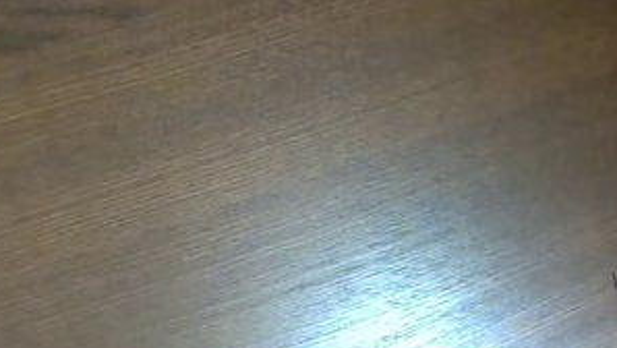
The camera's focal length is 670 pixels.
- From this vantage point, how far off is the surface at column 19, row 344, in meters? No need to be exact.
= 0.30
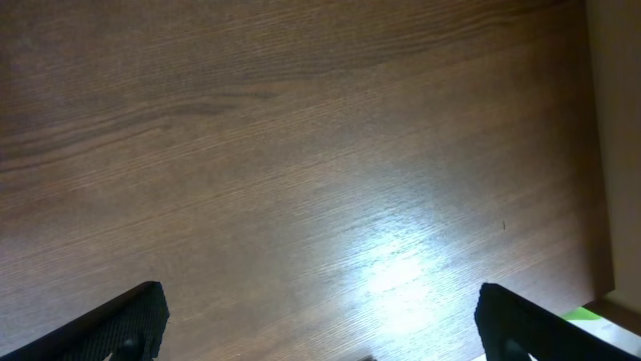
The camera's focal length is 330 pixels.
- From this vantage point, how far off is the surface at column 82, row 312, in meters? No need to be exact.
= 0.30
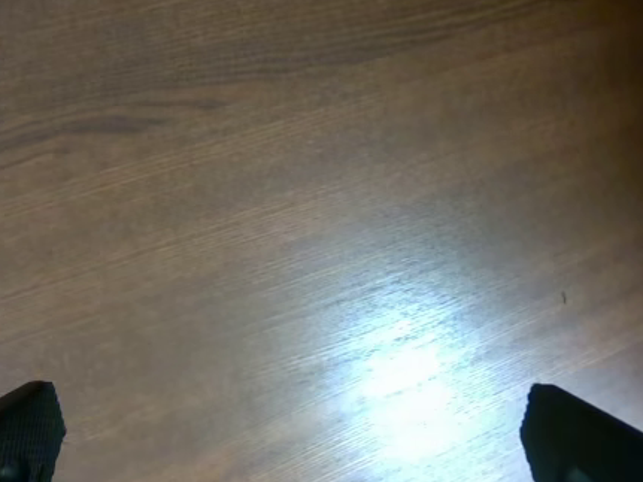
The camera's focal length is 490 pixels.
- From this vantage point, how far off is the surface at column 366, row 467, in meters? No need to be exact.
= 0.38
